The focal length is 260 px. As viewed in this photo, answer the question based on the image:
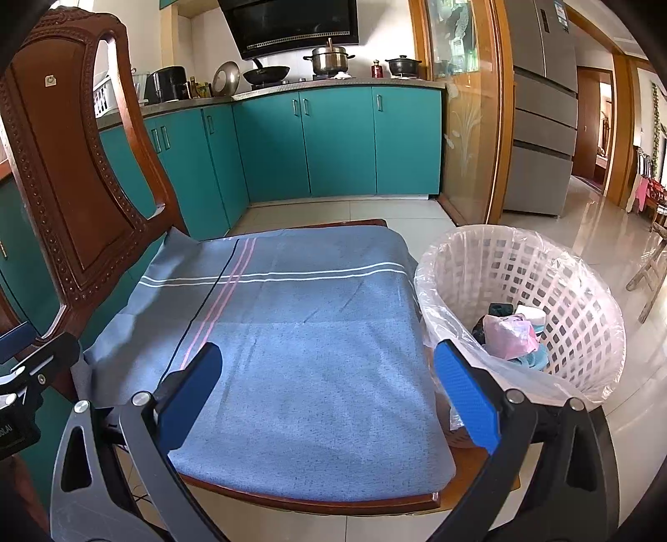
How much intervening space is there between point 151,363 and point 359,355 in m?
0.242

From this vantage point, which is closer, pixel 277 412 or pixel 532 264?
pixel 277 412

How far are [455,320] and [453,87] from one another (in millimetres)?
1468

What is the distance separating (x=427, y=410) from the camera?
0.174 metres

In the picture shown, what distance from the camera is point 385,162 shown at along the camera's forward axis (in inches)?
56.75

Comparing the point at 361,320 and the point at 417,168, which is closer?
the point at 361,320

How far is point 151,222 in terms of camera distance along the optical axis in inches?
14.22

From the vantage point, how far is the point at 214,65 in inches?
53.24

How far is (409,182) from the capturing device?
4.950 feet

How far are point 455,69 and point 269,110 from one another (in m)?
1.093

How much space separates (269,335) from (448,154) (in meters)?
1.509

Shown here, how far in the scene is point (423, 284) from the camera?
8.92 inches

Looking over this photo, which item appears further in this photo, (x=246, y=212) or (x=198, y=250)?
(x=246, y=212)

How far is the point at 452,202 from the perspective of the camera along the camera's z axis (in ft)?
4.458

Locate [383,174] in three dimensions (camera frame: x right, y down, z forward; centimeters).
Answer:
(33.1, -59.2, 148.8)

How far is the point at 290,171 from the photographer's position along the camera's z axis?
1.499 metres

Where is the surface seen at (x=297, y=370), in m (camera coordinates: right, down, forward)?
(-0.031, 0.093, 0.224)
